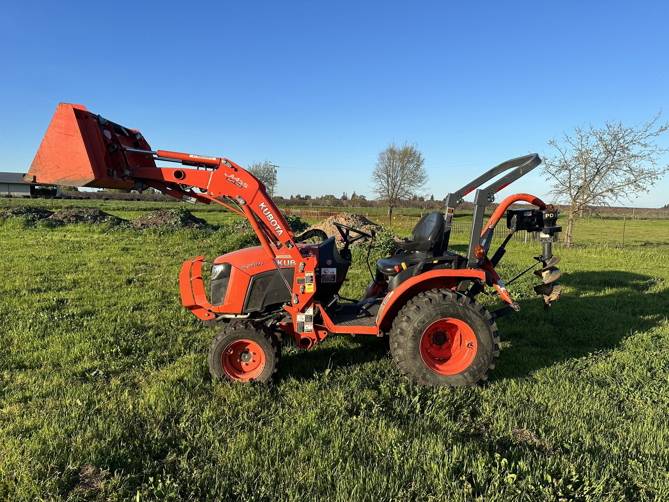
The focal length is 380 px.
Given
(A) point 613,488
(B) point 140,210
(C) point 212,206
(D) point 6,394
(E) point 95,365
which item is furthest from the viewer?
(C) point 212,206

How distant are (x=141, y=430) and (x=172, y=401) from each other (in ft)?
1.28

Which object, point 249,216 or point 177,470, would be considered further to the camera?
point 249,216

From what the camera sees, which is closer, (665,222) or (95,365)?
(95,365)

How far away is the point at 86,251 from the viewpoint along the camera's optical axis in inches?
388

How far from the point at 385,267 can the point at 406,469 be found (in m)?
2.15

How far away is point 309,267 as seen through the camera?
379cm

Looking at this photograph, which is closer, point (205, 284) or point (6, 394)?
point (6, 394)

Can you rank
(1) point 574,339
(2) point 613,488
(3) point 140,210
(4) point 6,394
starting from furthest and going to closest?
(3) point 140,210, (1) point 574,339, (4) point 6,394, (2) point 613,488

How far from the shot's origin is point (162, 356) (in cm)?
424

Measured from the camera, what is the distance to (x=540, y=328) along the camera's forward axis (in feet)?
17.4

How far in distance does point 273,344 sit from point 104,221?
545 inches

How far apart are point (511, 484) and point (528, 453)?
42 cm

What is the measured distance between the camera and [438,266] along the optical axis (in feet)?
12.9

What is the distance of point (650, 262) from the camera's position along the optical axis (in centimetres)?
1097

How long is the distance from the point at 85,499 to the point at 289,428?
4.33 feet

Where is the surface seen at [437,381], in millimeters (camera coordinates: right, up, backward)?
(981, -1239, -3574)

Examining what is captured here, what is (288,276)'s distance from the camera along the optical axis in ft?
12.5

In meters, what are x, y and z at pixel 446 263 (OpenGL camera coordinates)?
(1.17, -0.13, -3.95)

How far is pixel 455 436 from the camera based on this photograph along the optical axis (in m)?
2.87

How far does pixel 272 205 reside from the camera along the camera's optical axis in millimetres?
3760

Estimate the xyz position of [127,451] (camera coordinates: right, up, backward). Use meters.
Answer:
(-1.44, -1.40, -2.62)

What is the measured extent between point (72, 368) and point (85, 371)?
145mm
